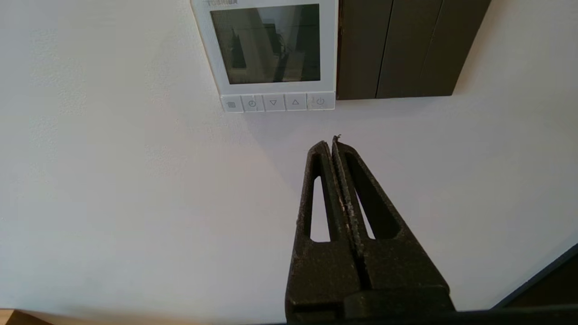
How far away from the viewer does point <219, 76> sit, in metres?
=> 0.198
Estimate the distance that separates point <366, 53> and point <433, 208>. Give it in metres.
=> 0.218
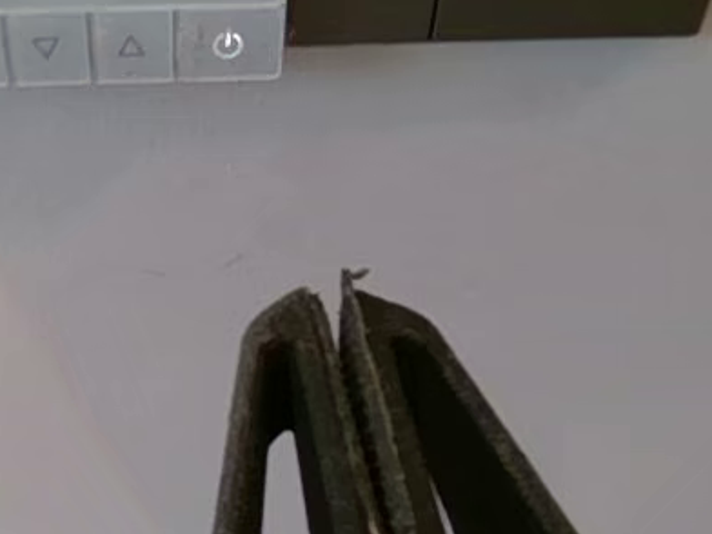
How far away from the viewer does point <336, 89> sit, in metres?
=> 0.256
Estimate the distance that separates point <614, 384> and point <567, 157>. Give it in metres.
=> 0.078
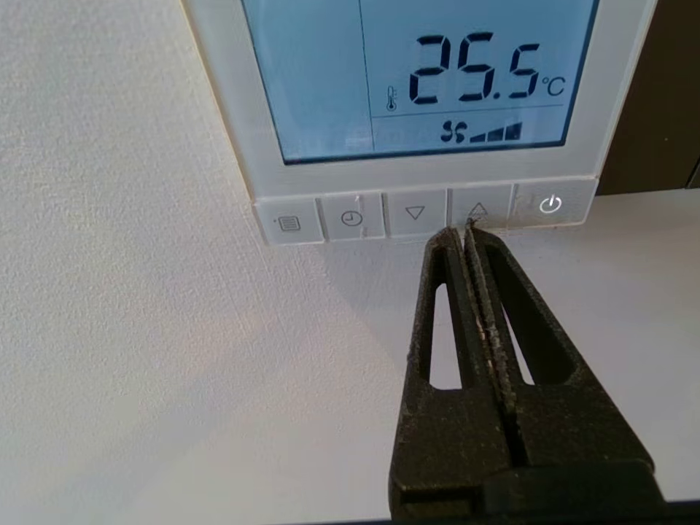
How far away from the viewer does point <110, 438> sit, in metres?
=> 0.231
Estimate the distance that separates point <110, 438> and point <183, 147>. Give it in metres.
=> 0.170
